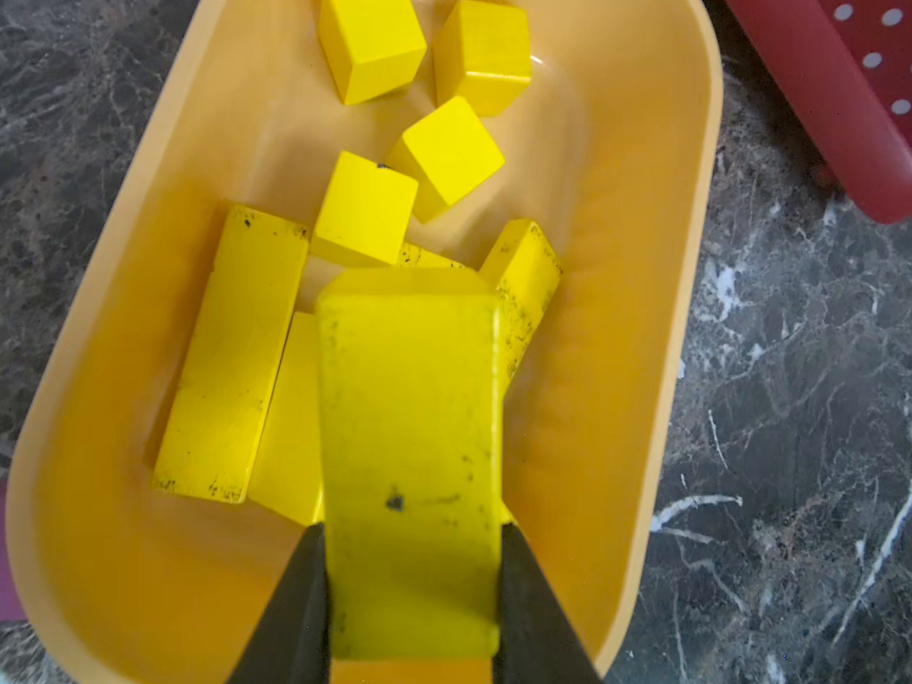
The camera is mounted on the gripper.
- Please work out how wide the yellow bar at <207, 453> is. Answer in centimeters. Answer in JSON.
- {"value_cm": 2.9}
